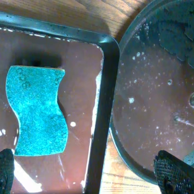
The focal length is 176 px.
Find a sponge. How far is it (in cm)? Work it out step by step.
Pixel: (36, 110)
Opposite edges: (34, 67), (38, 156)
Size in pixels = √((38 − 34)² + (156 − 67)²) = 89 px
Actual size ≈ 11.5 cm
Distance from the camera = focal length × actual size / size in pixels = 176 × 11.5 / 89 = 22.7 cm
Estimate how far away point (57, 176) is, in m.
0.275
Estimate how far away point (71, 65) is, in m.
0.255
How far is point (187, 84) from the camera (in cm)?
32.2
